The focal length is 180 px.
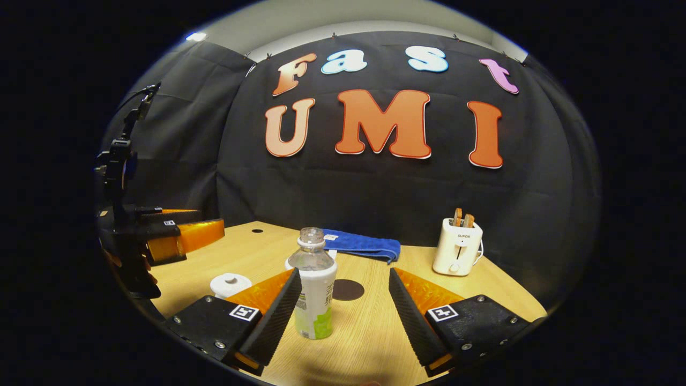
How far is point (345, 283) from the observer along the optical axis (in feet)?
1.145

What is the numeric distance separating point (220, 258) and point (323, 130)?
61.4cm

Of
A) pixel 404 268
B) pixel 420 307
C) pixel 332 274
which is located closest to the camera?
pixel 420 307

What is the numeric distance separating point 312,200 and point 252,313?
0.626 m

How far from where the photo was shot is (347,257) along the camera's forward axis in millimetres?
497

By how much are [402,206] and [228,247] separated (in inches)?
23.97

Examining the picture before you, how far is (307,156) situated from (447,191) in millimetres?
536

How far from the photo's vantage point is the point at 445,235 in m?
0.370

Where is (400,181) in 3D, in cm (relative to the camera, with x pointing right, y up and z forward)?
(18.3, 6.0, 54.3)

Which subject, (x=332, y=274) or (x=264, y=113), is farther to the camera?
(x=264, y=113)

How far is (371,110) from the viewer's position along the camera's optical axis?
0.530 metres

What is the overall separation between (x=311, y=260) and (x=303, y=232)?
0.035m

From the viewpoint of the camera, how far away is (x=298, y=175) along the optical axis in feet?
2.245

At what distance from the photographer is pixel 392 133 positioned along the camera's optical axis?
515mm

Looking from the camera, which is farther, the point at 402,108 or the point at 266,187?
the point at 266,187

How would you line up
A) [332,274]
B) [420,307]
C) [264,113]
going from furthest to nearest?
[264,113]
[332,274]
[420,307]

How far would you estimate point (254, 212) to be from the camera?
0.781 metres

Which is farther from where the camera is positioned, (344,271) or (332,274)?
(344,271)

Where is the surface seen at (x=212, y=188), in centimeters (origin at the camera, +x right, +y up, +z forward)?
(-76.9, 6.1, 78.1)

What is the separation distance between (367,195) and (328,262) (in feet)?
1.473

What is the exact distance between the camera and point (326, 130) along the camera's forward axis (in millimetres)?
608

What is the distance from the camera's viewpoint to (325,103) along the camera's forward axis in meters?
0.599

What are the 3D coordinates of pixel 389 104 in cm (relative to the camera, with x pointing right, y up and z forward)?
(15.6, 36.6, 50.3)
